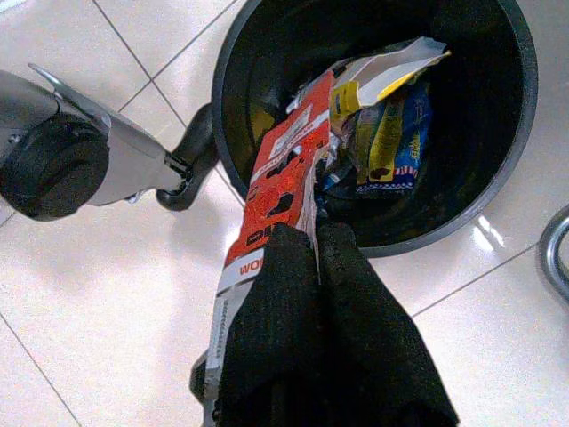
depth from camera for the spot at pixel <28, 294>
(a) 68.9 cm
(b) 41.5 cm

(a) 68.9 cm

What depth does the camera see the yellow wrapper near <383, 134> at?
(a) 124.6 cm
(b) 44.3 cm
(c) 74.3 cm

(b) 44.3 cm

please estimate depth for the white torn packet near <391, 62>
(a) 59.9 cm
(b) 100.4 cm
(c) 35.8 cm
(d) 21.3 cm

(c) 35.8 cm

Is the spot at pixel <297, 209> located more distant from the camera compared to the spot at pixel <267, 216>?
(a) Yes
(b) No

(b) No

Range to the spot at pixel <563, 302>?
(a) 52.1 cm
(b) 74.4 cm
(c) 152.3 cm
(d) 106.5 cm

(a) 52.1 cm

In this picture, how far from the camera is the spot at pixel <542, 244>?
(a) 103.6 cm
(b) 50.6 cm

(b) 50.6 cm

